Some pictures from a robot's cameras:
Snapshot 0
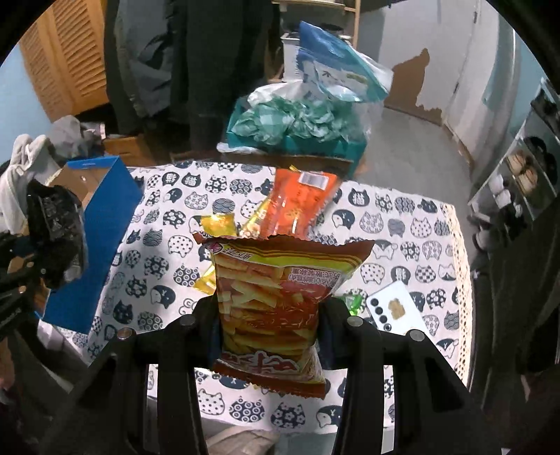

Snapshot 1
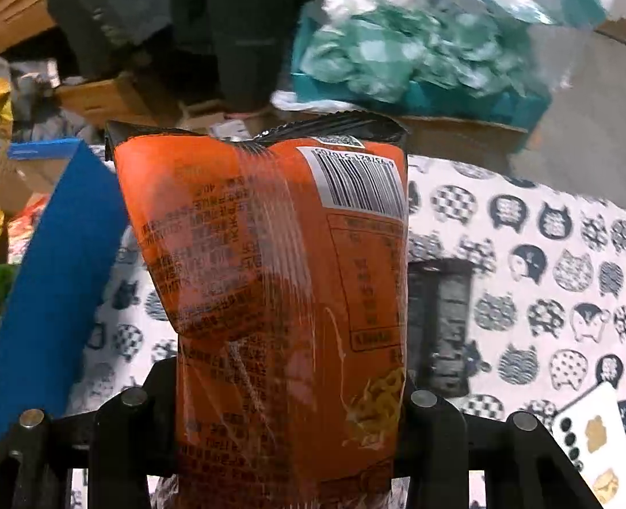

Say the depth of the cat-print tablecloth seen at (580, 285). About 260 mm from the camera.
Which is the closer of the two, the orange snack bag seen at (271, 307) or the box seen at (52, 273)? The orange snack bag is closer to the camera.
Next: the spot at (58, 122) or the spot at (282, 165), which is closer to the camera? Going with the spot at (282, 165).
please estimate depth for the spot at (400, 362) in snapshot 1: It's roughly 77 mm from the lens.
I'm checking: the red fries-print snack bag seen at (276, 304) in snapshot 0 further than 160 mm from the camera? No.
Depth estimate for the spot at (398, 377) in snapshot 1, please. Approximately 76 mm.
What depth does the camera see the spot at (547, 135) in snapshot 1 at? Depth: 762 mm.
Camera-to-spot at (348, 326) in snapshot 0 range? Depth: 72 mm.
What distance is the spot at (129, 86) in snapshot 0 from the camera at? Somewhere near 456 mm.
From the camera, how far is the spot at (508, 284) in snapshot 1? Close to 277 mm.
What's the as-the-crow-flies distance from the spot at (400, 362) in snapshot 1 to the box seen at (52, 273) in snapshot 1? It comes to 289 mm.
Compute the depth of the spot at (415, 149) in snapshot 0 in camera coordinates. About 1030 mm from the camera.
